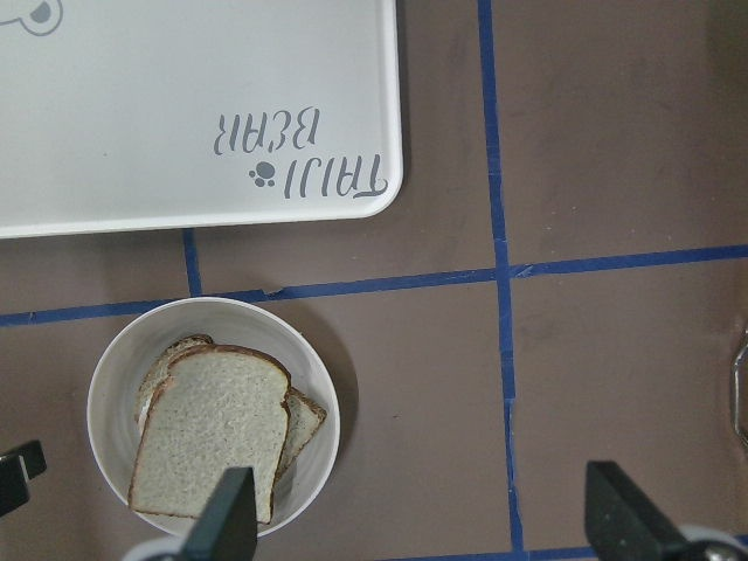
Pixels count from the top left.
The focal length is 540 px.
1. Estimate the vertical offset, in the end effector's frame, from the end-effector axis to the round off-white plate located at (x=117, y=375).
4.8 centimeters down.
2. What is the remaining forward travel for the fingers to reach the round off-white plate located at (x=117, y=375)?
26.8 centimeters.
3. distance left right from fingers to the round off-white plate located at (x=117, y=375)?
21.9 centimeters to the left.
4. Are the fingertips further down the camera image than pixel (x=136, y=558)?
No.
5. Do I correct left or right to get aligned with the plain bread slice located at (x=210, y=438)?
Left.
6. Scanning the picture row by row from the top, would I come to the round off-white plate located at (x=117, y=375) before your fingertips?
Yes.
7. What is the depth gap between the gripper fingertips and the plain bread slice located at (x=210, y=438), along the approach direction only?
23.8 centimeters.
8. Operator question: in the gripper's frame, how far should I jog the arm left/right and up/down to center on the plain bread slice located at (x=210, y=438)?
13.7 centimeters to the left, 8.8 centimeters down.
